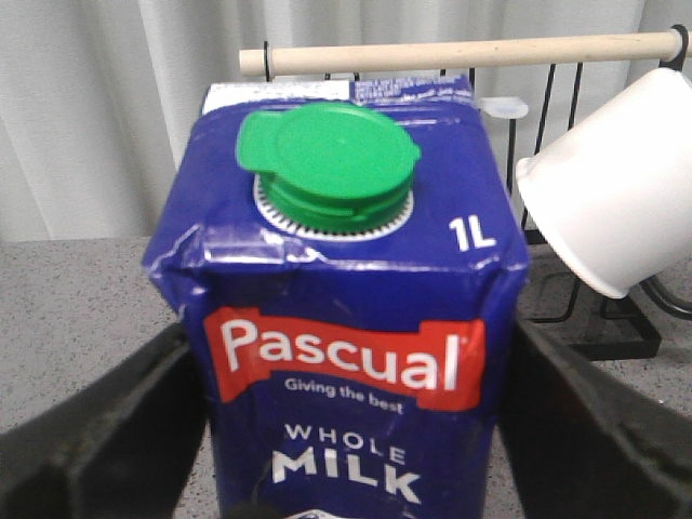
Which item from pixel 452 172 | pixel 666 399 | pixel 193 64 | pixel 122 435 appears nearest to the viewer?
pixel 122 435

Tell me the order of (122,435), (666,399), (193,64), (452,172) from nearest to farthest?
(122,435), (452,172), (666,399), (193,64)

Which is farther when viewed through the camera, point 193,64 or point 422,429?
point 193,64

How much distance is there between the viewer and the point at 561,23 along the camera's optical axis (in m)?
0.40

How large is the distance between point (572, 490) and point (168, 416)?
56mm

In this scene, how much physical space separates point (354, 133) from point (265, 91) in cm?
3.7

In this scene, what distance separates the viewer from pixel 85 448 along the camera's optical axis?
68mm

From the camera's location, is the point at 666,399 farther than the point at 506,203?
Yes

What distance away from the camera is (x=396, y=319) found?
8.5 cm

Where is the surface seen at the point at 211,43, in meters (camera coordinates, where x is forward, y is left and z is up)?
(0.406, 0.102, 0.147)

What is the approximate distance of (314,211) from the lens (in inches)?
3.25

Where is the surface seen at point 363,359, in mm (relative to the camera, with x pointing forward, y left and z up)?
(91, -3, -21)

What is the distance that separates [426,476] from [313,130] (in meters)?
0.07

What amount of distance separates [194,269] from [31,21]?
0.38 metres

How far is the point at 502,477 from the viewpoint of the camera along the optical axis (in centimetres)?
9.0

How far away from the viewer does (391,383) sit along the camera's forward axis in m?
0.09

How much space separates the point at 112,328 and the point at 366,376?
31.8 centimetres

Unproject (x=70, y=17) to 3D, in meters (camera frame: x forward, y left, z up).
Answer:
(0.388, 0.199, 0.159)

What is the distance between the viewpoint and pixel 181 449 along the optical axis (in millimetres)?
70

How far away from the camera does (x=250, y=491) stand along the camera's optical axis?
114mm

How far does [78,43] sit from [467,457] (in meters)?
0.41

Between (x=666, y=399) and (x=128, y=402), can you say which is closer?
(x=128, y=402)

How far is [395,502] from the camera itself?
0.11 meters
